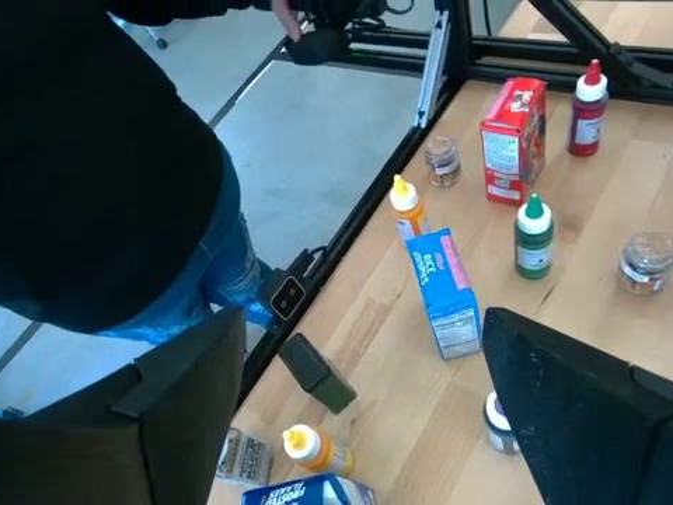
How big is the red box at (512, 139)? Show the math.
Real size ≈ 13.7 cm
Edge pixels: (510, 203), (514, 77)
Size in pixels = √((514 − 510)² + (203 − 77)²) = 126 px
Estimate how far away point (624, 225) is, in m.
0.474
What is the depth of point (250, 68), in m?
2.615
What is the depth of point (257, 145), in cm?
219.1
